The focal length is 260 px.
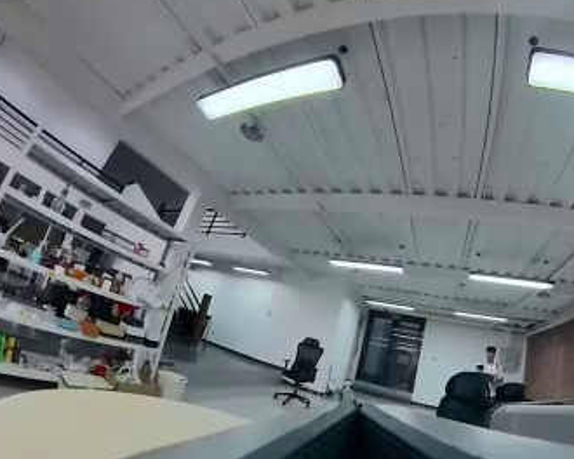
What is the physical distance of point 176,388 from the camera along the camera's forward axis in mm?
2385

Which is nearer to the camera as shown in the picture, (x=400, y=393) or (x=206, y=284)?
(x=400, y=393)

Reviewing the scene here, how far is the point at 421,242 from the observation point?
3500 mm

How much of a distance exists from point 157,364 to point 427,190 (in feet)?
11.333

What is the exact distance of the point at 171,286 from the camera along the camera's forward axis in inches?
127.76

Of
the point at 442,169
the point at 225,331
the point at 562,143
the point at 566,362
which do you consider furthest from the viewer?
the point at 225,331

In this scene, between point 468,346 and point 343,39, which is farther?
point 468,346

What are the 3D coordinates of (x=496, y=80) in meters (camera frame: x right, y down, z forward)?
(1.258, -1.035, 1.276)

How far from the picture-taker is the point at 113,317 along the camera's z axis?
4223 mm

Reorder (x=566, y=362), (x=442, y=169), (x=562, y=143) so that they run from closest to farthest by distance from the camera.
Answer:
(x=562, y=143)
(x=442, y=169)
(x=566, y=362)

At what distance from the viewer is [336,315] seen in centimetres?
483.2

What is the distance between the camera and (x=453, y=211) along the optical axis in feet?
7.761

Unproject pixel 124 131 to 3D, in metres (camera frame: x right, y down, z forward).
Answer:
(-1.892, -1.157, 2.933)

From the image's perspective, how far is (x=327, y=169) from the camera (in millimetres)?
2876

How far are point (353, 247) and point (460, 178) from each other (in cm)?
258.0

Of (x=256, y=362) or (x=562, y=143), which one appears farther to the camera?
(x=256, y=362)

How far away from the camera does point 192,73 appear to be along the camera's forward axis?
1977 mm

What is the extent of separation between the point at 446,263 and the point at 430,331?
6.201 ft

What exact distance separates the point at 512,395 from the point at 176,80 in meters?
3.741

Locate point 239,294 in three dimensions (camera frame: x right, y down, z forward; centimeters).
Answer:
(-112.5, 146.4, 599.8)

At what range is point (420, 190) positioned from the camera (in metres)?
2.572

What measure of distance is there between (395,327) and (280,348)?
8.126 feet

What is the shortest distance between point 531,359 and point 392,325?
3.196m
